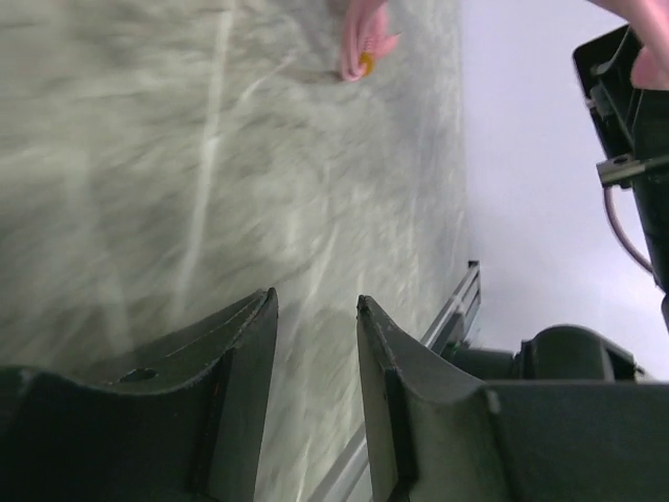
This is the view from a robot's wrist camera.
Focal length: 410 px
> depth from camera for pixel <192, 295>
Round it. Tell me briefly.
I'd say 12 cm.
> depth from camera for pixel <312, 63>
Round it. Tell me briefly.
Roughly 18 cm from the viewpoint.
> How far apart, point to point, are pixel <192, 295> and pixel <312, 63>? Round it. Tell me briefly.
About 12 cm, straight-line.
